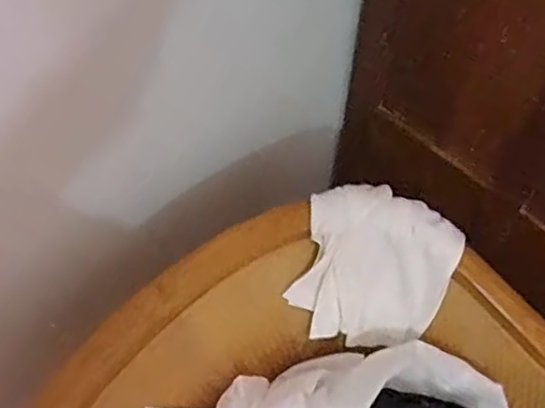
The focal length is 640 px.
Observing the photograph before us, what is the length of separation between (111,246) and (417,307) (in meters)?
0.36

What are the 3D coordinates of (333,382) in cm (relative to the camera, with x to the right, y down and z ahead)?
(6.5, 19.2, 68.7)

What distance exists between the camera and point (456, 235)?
697 mm

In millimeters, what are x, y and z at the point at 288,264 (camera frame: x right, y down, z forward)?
(17, 64, 682)

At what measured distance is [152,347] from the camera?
2.031 ft

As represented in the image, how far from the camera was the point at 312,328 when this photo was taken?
71.4 centimetres

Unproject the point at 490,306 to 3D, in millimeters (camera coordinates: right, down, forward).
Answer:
(245, 115, 716)

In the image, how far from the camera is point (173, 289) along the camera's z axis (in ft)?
2.04

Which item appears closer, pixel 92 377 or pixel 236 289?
pixel 92 377

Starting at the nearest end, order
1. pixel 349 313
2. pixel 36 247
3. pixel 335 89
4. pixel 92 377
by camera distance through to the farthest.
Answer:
pixel 92 377 < pixel 36 247 < pixel 349 313 < pixel 335 89

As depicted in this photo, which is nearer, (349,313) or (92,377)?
(92,377)

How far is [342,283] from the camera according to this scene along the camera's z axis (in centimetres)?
69.6

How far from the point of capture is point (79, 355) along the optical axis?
0.58 m

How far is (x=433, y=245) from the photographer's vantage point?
685mm

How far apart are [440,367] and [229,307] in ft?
0.84

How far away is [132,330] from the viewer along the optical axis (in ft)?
1.98

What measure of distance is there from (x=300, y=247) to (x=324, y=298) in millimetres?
64

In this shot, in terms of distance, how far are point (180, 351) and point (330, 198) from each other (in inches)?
8.63

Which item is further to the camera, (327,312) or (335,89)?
(335,89)

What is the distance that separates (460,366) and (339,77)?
16.70 inches

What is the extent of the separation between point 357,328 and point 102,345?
289 millimetres

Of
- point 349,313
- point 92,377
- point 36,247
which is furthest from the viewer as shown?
point 349,313

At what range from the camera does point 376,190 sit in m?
0.70
